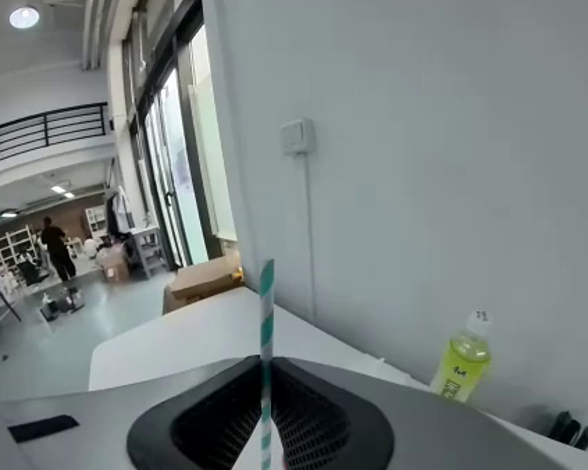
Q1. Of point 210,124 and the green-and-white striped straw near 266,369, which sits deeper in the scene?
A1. point 210,124

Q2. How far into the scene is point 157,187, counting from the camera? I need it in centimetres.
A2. 249.0

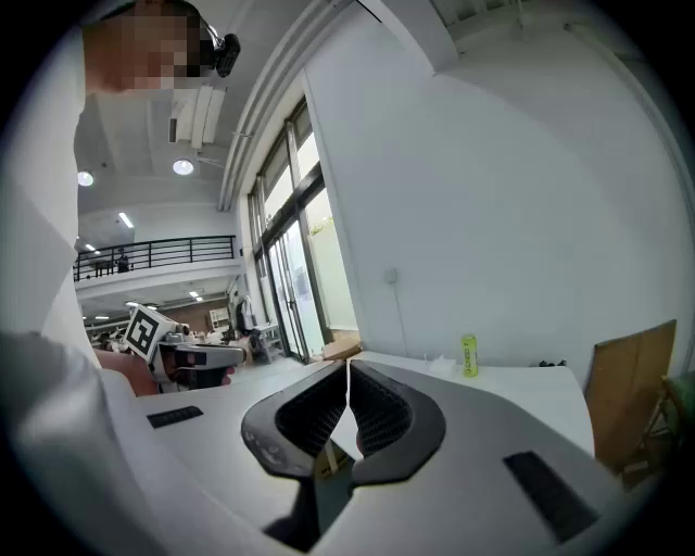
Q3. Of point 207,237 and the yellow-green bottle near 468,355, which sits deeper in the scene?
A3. point 207,237

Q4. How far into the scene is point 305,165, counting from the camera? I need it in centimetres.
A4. 221.8

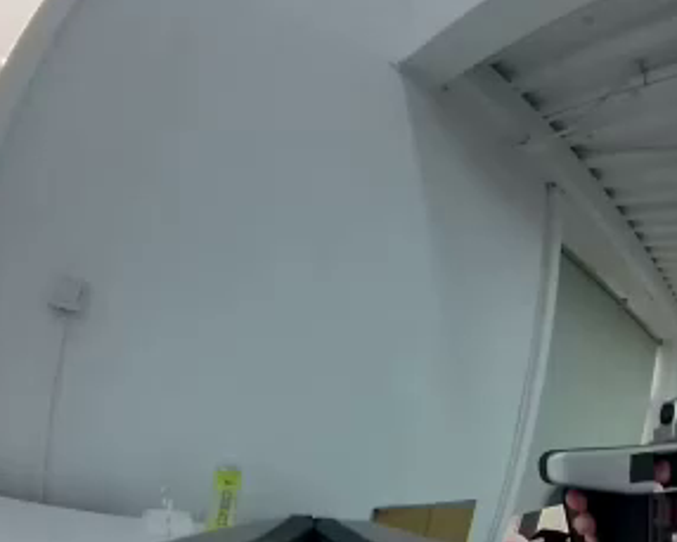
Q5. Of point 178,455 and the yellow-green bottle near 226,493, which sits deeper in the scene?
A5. point 178,455

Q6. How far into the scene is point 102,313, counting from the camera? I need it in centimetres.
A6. 78.1

